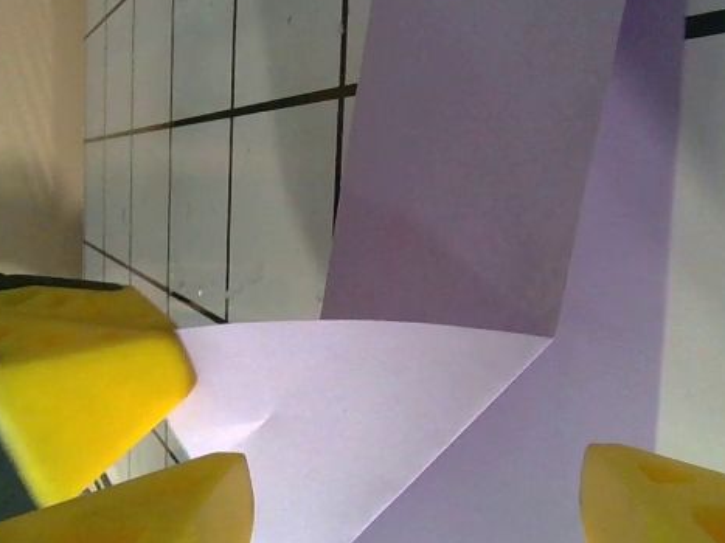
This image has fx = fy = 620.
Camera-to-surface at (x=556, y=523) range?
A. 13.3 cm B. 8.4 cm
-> A
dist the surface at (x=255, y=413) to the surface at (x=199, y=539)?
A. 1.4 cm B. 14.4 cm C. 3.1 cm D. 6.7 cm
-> D
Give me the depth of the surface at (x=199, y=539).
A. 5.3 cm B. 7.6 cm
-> B
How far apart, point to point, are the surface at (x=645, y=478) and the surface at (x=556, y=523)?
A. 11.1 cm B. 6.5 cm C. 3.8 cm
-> B
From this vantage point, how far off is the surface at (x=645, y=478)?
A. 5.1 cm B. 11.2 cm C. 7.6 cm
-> C
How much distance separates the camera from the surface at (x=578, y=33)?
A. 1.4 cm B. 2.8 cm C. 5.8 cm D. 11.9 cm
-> D
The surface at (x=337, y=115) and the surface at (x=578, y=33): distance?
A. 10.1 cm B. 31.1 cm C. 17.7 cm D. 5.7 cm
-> A
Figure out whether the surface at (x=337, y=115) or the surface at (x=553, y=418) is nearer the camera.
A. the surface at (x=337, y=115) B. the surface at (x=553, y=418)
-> B
